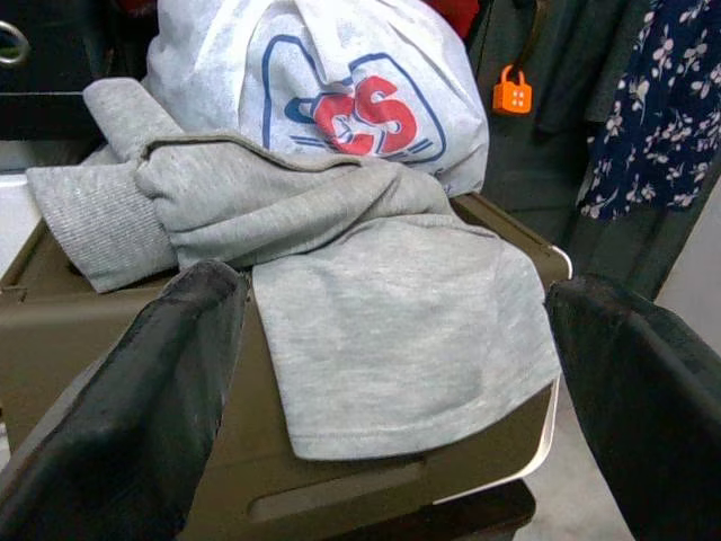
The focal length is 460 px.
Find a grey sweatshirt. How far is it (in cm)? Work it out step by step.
Pixel: (403, 316)
Endpoints: (89, 88), (493, 422)
Span in pixels = sqrt((493 - 89)^2 + (422 - 88)^2) = 524 px
Real span: about 34.9 cm
Distance from the camera = focal length * real span / span in pixels = 460 * 34.9 / 524 = 30.6 cm
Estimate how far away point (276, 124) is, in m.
0.369
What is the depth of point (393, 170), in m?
0.339
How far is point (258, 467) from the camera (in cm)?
31.1
